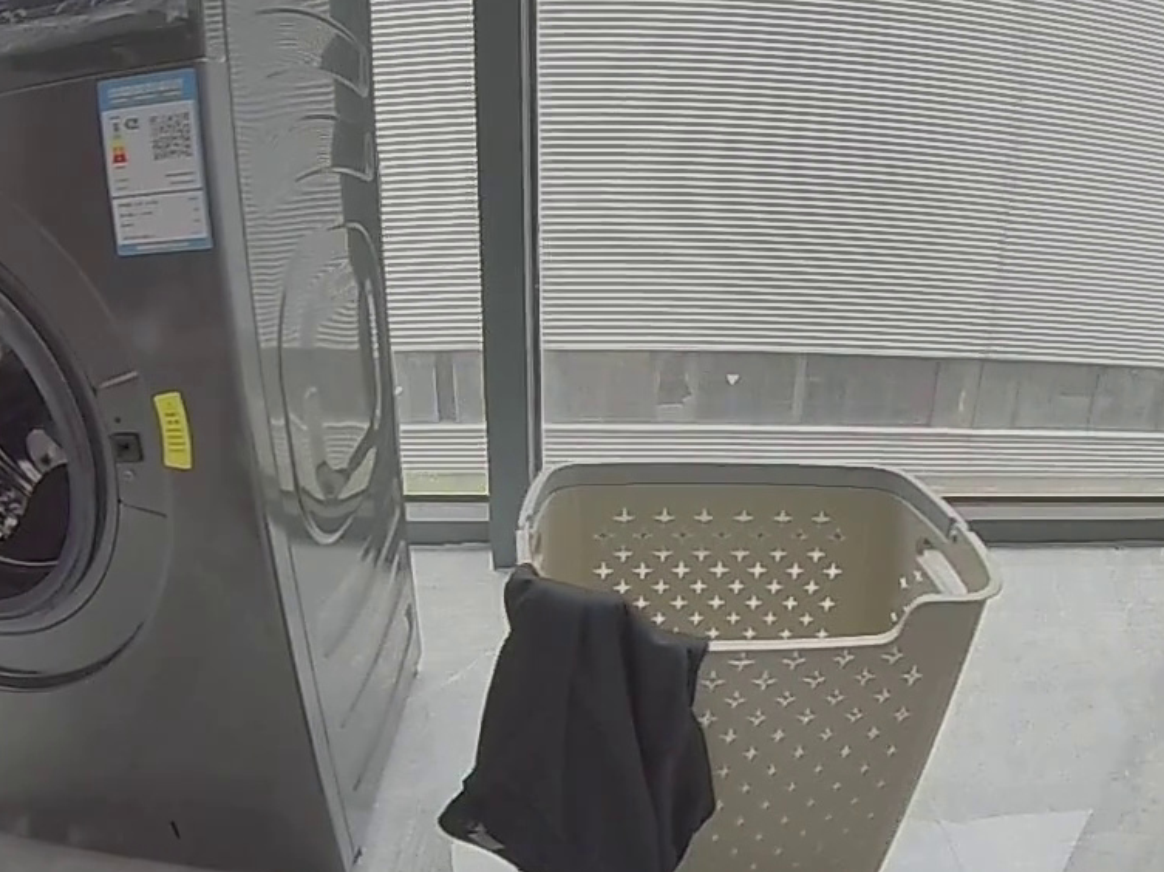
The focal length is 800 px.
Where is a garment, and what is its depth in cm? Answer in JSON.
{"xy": [586, 741], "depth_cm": 55.5}
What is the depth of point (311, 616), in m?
0.628
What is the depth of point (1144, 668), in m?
0.991
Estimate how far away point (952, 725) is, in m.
0.917
